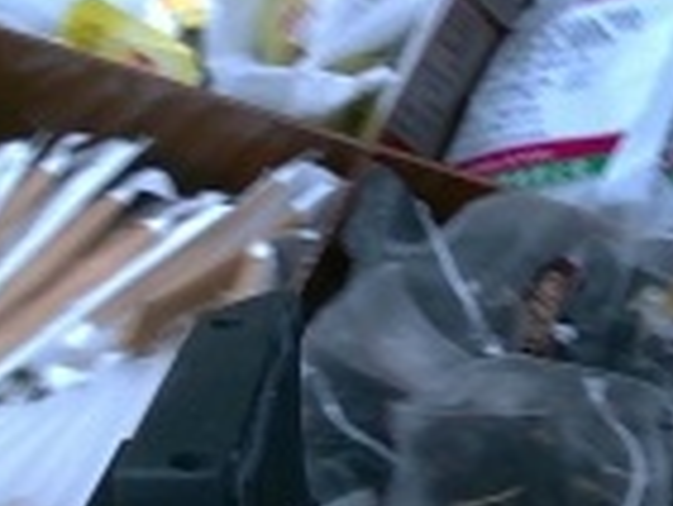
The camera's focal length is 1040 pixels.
depth of the spot at pixel (560, 436):
16 cm
depth of the spot at pixel (527, 432):
16 cm
depth of the spot at pixel (226, 384):
9 cm
depth of the spot at pixel (556, 326):
18 cm
